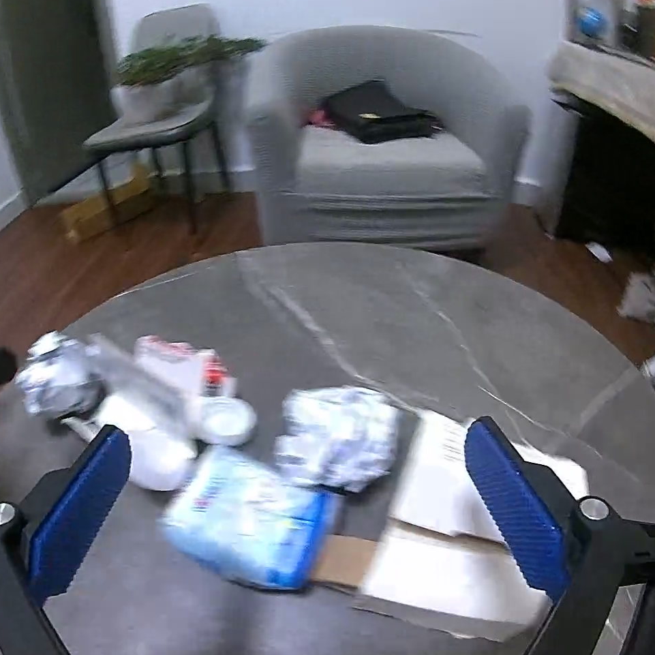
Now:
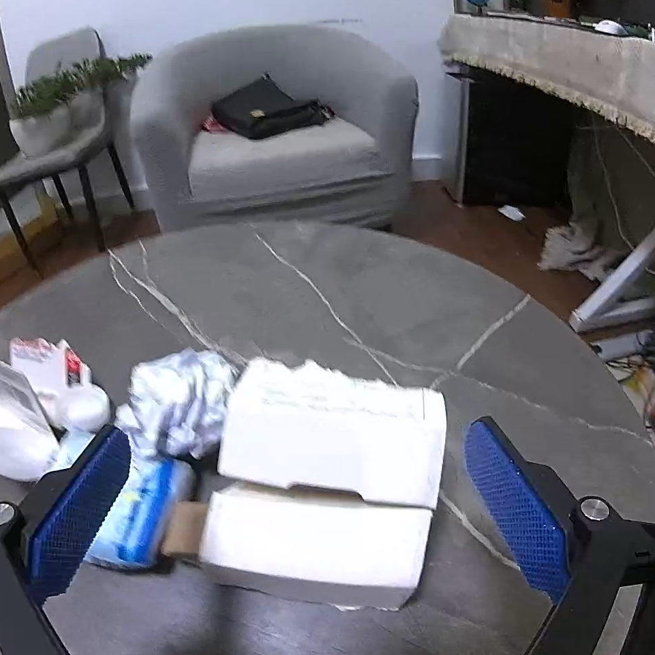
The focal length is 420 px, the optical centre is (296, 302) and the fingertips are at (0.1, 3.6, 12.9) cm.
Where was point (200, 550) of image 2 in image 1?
[361, 581]
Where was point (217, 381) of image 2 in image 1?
[381, 422]
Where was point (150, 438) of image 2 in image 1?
[312, 469]
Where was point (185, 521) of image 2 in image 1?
[344, 553]
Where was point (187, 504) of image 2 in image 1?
[344, 537]
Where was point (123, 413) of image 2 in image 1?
[285, 440]
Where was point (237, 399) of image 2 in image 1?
[421, 452]
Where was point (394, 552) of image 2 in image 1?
[514, 593]
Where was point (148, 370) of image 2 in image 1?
[311, 401]
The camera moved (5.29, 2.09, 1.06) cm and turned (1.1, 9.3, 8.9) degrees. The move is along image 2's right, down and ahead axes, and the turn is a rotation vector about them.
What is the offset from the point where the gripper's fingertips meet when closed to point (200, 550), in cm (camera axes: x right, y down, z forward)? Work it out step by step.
In image 1: (361, 581)
Lens distortion: too large to triangulate
Estimated depth ≈ 12.1 cm
Right of the camera ≈ -3.2 cm
Down from the camera ≈ 8.3 cm
Offset = (right, down, depth) - fingertips = (-3.2, 8.3, 12.1) - (0.1, 3.6, 12.9) = (-3.3, 4.7, -0.8) cm
Between the fingers? no
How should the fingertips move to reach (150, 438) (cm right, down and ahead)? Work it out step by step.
In image 1: (312, 469)
Lens distortion: too large to triangulate
Estimated depth ≈ 16.4 cm
Right of the camera ≈ -6.2 cm
Down from the camera ≈ 5.8 cm
Offset = (right, down, depth) - fingertips = (-6.2, 5.8, 16.4) - (0.1, 3.6, 12.9) = (-6.3, 2.2, 3.5) cm
Between the fingers? no
